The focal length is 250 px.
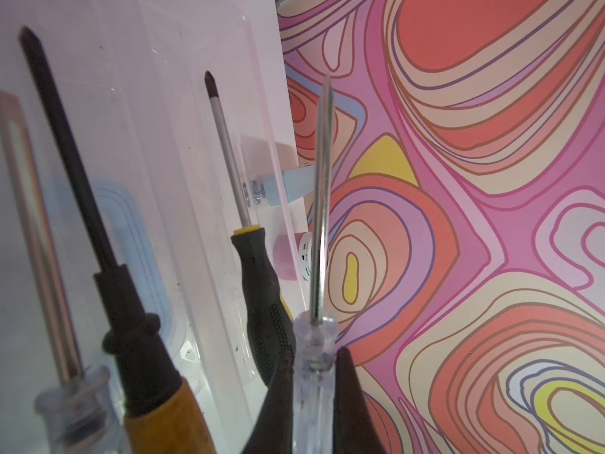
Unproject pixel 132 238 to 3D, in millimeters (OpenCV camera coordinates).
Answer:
(-129, 8, 194)

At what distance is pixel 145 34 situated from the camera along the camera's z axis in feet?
0.706

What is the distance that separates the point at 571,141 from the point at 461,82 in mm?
154

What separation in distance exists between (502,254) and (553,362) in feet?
0.505

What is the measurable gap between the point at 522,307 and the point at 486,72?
1.038ft

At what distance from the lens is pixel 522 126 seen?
337 millimetres

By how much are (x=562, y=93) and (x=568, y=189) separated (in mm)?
114

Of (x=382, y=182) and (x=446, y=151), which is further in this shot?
(x=382, y=182)

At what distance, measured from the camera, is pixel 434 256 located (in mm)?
410

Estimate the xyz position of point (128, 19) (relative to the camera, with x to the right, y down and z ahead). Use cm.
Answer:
(-14.1, -15.7, 20.4)

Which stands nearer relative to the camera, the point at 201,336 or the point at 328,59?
the point at 201,336

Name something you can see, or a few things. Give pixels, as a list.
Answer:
- clear-handled screwdriver [322,196]

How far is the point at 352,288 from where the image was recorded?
489 mm

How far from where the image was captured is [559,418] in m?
0.360

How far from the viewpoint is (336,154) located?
47.0 cm

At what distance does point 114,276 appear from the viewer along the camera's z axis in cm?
7.9

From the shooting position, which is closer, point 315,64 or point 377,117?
point 377,117

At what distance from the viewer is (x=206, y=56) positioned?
273 millimetres
